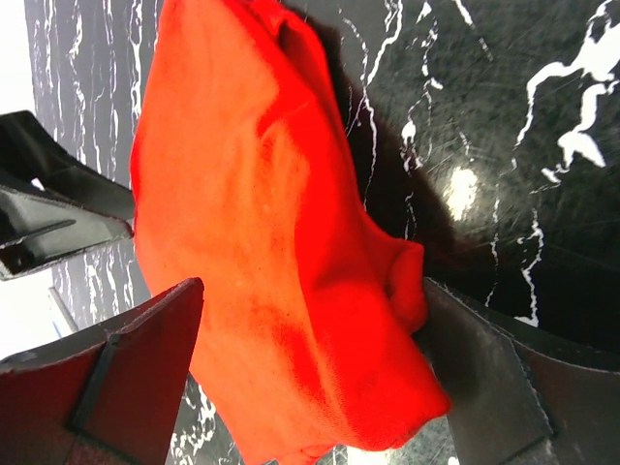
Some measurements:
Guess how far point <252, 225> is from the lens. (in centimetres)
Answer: Point <252, 225> lies at roughly 17.6 centimetres from the camera.
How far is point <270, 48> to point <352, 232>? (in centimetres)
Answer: Measured point to point, point <270, 48> and point <352, 232> are 8.9 centimetres apart.
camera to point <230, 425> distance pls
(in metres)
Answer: The depth of point <230, 425> is 0.249 metres.
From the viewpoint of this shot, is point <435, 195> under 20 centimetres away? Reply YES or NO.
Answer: YES
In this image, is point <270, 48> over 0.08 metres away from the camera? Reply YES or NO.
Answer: YES
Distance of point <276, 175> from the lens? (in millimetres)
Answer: In this image, the depth of point <276, 175> is roughly 155 millimetres.
